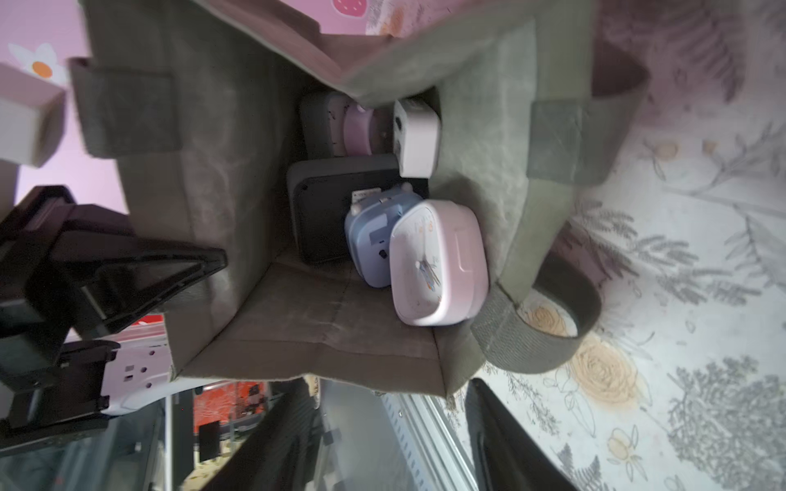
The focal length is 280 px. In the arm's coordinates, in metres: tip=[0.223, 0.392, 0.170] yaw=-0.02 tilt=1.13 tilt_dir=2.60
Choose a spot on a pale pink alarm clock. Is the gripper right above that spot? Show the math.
Pale pink alarm clock: pixel (437, 263)
Going straight down, the gripper lands at: (613, 330)
Offset right in the image ≈ -0.068 m
Offset up in the image ≈ 0.037 m
Image right, in the arm's axes = (cos(yaw), sin(yaw)) = (cos(-0.02), sin(-0.02)) = (1.000, -0.020)
Image up, in the arm's axes = (-sin(yaw), cos(yaw)) = (0.020, 1.000)
Move = offset right × image right + offset up × image up = -0.068 × (1.000, -0.020) + 0.037 × (0.020, 1.000) = (-0.067, 0.038) m
Goal = tip + move = (0.223, 0.392) + (-0.067, 0.038) = (0.156, 0.430) m
Distance to move = √((-0.067)² + 0.038²) = 0.077 m
Lined up (within 0.02 m)? 0.077 ≥ 0.02, so no
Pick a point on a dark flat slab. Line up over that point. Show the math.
Dark flat slab: pixel (323, 212)
Going straight down, the gripper lands at: (613, 330)
Offset right in the image ≈ -0.189 m
Offset up in the image ≈ 0.077 m
Image right, in the arm's axes = (cos(yaw), sin(yaw)) = (cos(-0.02), sin(-0.02)) = (1.000, -0.020)
Image up, in the arm's axes = (-sin(yaw), cos(yaw)) = (0.020, 1.000)
Move = offset right × image right + offset up × image up = -0.189 × (1.000, -0.020) + 0.077 × (0.020, 1.000) = (-0.187, 0.081) m
Goal = tip + move = (0.223, 0.392) + (-0.187, 0.081) = (0.036, 0.473) m
Distance to move = √((-0.187)² + 0.081²) = 0.204 m
Already lined up (within 0.02 m)? 0.204 ≥ 0.02, so no
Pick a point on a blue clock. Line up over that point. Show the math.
Blue clock: pixel (374, 237)
Going straight down, the gripper lands at: (613, 330)
Offset right in the image ≈ -0.152 m
Offset up in the image ≈ 0.055 m
Image right, in the arm's axes = (cos(yaw), sin(yaw)) = (cos(-0.02), sin(-0.02)) = (1.000, -0.020)
Image up, in the arm's axes = (-sin(yaw), cos(yaw)) = (0.020, 1.000)
Move = offset right × image right + offset up × image up = -0.152 × (1.000, -0.020) + 0.055 × (0.020, 1.000) = (-0.151, 0.058) m
Goal = tip + move = (0.223, 0.392) + (-0.151, 0.058) = (0.072, 0.450) m
Distance to move = √((-0.151)² + 0.058²) = 0.162 m
Already lined up (within 0.02 m)? 0.162 ≥ 0.02, so no
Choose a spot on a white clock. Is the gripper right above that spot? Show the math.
White clock: pixel (416, 140)
Going straight down, the gripper lands at: (613, 330)
Offset right in the image ≈ -0.108 m
Offset up in the image ≈ 0.130 m
Image right, in the arm's axes = (cos(yaw), sin(yaw)) = (cos(-0.02), sin(-0.02)) = (1.000, -0.020)
Image up, in the arm's axes = (-sin(yaw), cos(yaw)) = (0.020, 1.000)
Move = offset right × image right + offset up × image up = -0.108 × (1.000, -0.020) + 0.130 × (0.020, 1.000) = (-0.105, 0.132) m
Goal = tip + move = (0.223, 0.392) + (-0.105, 0.132) = (0.118, 0.524) m
Distance to move = √((-0.105)² + 0.132²) = 0.169 m
Lined up (within 0.02 m)? 0.169 ≥ 0.02, so no
